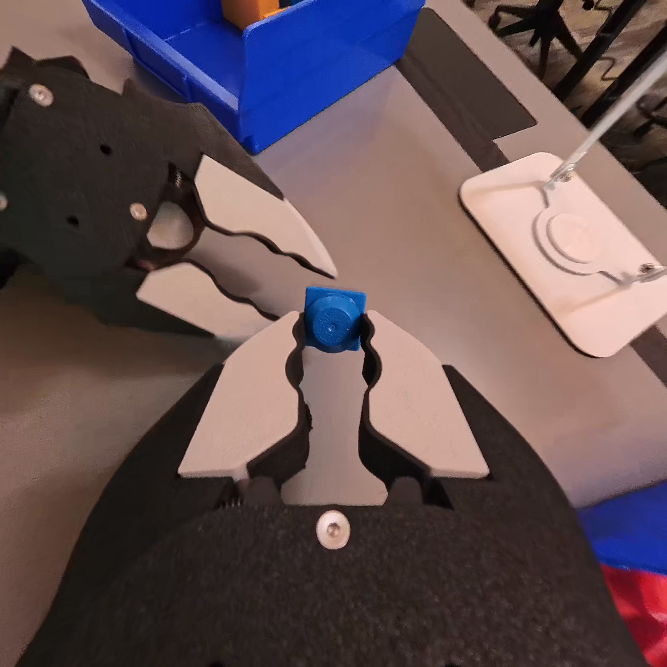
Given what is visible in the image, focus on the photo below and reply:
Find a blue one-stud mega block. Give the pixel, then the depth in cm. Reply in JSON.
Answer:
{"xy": [332, 324], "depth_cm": 12.6}

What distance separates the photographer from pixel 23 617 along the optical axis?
157 millimetres

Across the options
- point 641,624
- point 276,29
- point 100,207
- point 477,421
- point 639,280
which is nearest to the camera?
point 477,421

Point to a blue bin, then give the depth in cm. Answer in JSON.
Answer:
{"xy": [306, 72], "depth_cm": 25.5}

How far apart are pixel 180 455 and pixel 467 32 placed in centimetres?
63.1

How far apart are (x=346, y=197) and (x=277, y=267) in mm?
107

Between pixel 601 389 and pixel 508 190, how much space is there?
0.225m

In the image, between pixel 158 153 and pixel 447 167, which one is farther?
pixel 447 167

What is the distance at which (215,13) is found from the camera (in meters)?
0.336

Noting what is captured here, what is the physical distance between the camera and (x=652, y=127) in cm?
166.1

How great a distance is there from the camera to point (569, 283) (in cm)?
28.3

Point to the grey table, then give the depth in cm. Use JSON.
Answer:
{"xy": [396, 216], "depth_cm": 28.5}

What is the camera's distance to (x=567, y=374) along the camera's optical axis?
25.5 centimetres

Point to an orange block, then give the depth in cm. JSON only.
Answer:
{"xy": [249, 10], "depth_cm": 31.5}

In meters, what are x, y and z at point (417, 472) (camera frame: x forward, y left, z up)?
(0.064, -0.019, -0.032)

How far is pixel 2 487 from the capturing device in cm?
17.4

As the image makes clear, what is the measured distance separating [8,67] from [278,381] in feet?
0.458

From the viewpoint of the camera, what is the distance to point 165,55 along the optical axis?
0.786 ft

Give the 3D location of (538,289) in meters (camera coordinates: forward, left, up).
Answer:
(0.276, -0.202, 0.044)

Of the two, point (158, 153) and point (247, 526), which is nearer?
point (247, 526)

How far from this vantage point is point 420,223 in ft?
0.942
